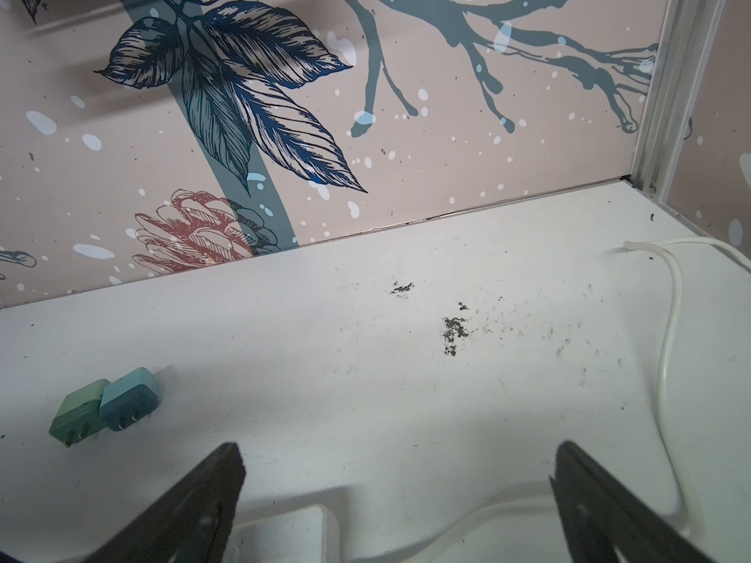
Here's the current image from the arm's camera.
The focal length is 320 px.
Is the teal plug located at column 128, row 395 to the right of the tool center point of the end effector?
no
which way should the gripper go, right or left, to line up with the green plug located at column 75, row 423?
left
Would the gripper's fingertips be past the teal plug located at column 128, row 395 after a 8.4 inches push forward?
yes
